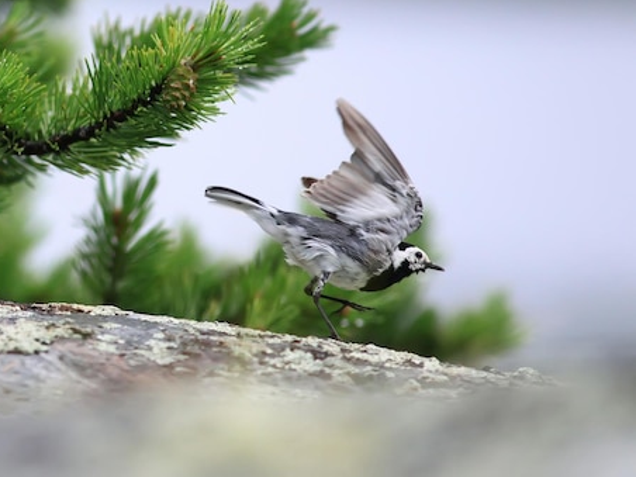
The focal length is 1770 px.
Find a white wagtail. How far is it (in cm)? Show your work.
Position in the image: (352, 220)
Edge pixels: (287, 259), (408, 180)
Apparent span = √((408 - 287)² + (259 - 180)²) = 145 px
Real span ≈ 10.0 cm
Distance from the camera = focal length · real span / apparent span = 1770 · 10.0 / 145 = 122.1 cm
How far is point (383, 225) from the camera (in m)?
1.23
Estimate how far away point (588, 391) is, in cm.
79.7
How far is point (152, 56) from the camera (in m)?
1.04
